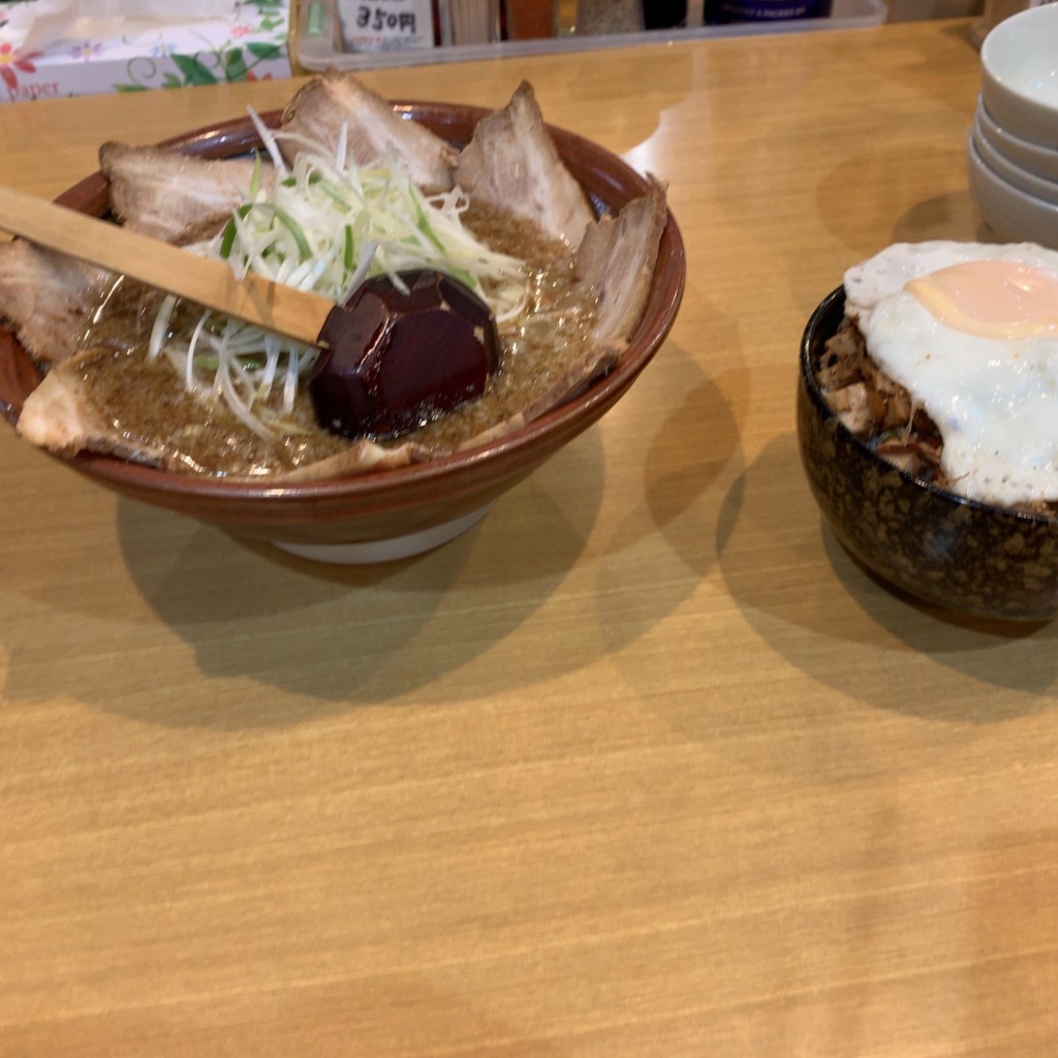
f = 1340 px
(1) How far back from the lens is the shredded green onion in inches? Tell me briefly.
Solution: Maybe 16.6 inches.
